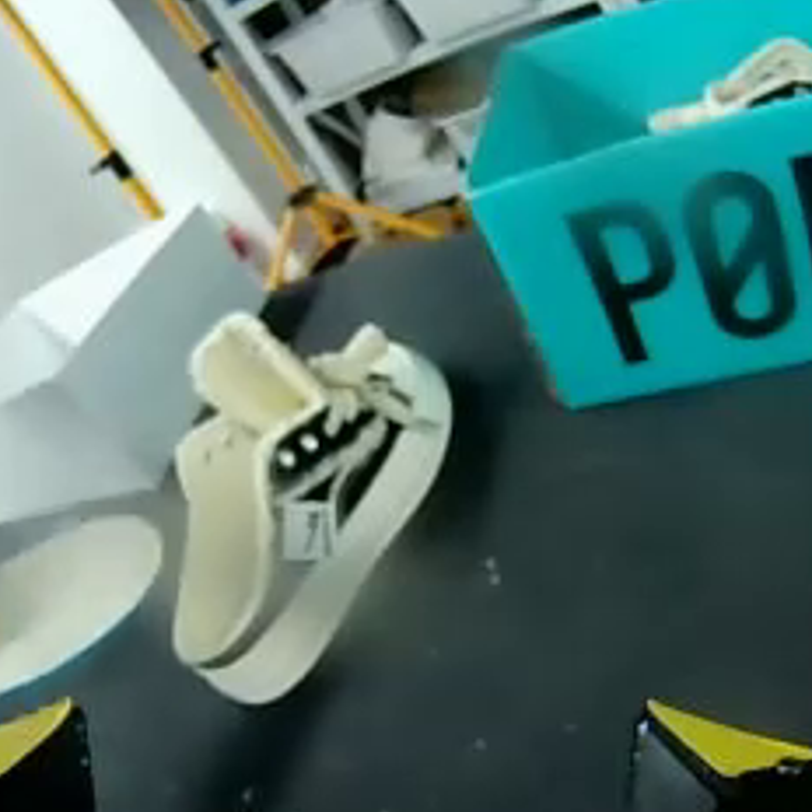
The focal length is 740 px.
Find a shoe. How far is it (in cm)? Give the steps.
Pixel: (316, 456)
Endpoints: (268, 703), (328, 358)
Apparent size = sqrt((328 - 268)**2 + (703 - 358)**2) = 350 px
Actual size ~ 20.6 cm
Depth = focal length * actual size / apparent size = 740 * 20.6 / 350 = 43.6 cm
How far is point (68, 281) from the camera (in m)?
0.90
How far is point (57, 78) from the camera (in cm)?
146.4
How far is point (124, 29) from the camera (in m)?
2.02
